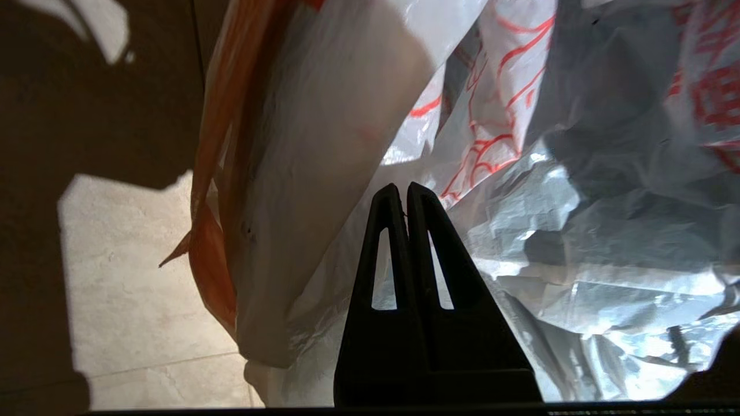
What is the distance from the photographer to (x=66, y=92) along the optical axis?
1.005ft

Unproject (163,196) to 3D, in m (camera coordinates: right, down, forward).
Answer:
(-0.197, -0.017, 0.361)

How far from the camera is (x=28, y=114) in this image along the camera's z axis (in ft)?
1.005

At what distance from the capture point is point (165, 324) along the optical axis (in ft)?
1.370

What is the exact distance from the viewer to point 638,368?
180 millimetres

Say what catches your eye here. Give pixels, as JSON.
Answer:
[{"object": "red handle", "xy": [211, 174]}]

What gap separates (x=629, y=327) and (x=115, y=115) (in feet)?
1.302

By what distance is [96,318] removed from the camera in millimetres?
395

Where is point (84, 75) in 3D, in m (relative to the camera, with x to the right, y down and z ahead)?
(-0.231, -0.114, 0.305)

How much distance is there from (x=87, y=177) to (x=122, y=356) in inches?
8.35

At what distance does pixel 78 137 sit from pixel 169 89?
8.8cm

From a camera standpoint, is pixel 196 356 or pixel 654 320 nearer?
pixel 654 320

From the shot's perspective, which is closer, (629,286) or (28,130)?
(629,286)

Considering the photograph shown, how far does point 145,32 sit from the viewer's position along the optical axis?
0.995 ft

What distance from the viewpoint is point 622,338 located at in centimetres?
17.8

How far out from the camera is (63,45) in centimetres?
29.4

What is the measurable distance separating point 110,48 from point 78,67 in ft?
0.098

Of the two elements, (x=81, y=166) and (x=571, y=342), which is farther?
(x=81, y=166)
